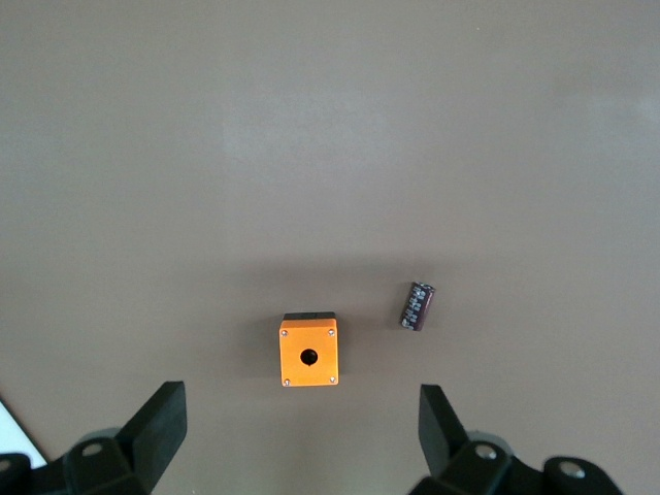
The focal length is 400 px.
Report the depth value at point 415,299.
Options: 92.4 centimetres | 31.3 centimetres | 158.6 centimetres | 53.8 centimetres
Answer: 53.8 centimetres
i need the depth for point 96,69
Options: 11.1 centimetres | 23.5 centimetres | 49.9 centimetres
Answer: 49.9 centimetres
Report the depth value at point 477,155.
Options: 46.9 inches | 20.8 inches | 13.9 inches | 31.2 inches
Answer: 20.8 inches
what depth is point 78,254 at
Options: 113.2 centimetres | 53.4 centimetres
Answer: 53.4 centimetres
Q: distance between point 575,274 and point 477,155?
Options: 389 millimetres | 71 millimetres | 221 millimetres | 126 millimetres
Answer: 221 millimetres
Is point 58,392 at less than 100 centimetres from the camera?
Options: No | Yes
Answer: Yes
